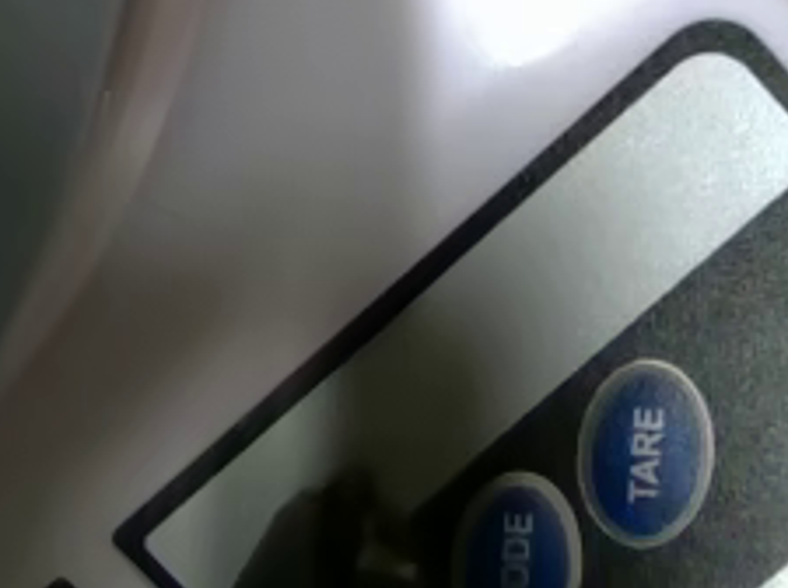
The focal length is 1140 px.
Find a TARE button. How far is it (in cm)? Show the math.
Location: (646, 435)
Endpoints: (646, 362), (646, 547)
Size in the image = 547 - 362 = 185 px
Real size ≈ 1.6 cm
Distance from the camera = focal length × real size / size in the image = 1140 × 1.6 / 185 = 9.9 cm
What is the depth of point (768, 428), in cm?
9.3
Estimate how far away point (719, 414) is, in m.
0.09
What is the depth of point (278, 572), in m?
0.08
